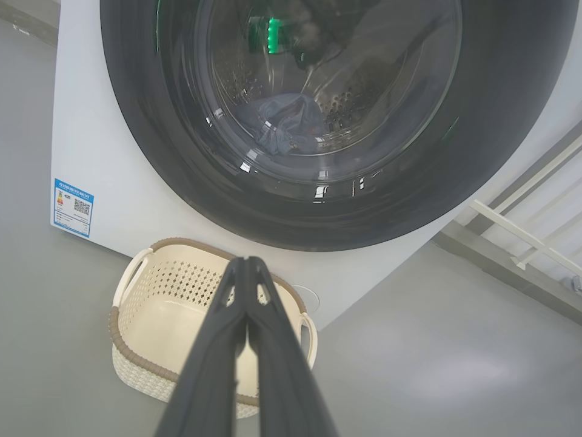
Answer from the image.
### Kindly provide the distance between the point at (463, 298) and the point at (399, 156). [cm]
~108.7 cm.

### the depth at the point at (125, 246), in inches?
~20.5 in.

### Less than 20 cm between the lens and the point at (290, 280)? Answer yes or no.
No.

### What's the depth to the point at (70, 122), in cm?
~38.7 cm.

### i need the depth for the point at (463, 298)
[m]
~1.240 m.

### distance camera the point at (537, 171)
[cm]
~147.7 cm.

